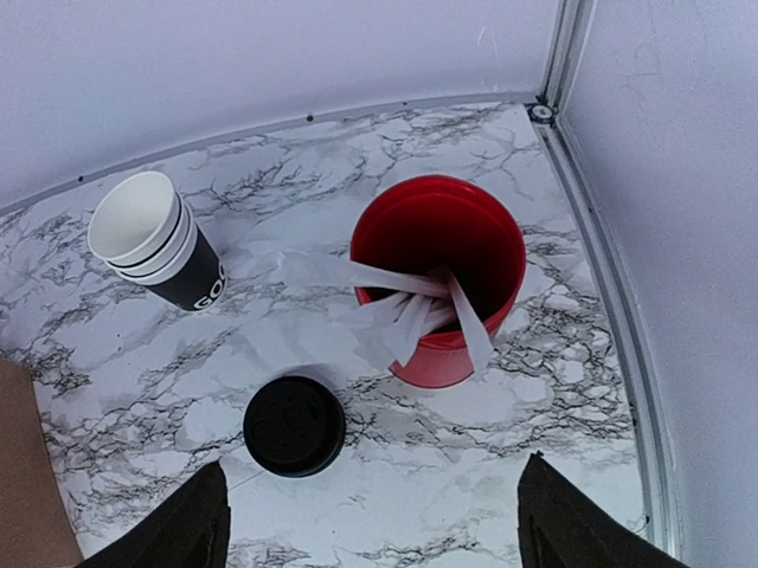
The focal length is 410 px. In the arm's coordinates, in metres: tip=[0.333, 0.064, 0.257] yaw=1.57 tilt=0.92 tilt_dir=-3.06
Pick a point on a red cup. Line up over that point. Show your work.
Red cup: at (432, 221)
Where the gripper would land: (402, 475)
Offset right in the image ~ 0.032 m
Offset up in the image ~ 0.173 m
Image right, in the arm's axes = (cos(yaw), sin(yaw)) = (cos(1.57), sin(1.57)) = (0.001, 1.000)
Image up, in the arm's axes = (-sin(yaw), cos(yaw)) = (-1.000, 0.001)
Move = offset right * image right + offset up * image up = 0.032 * (0.001, 1.000) + 0.173 * (-1.000, 0.001) = (-0.173, 0.032) m
New position = tip + move = (0.333, 0.064) + (-0.173, 0.032) = (0.160, 0.096) m
Distance to move = sqrt((-0.173)**2 + 0.032**2) = 0.176 m
Lined up to begin with (within 0.02 m)? 0.176 >= 0.02, so no
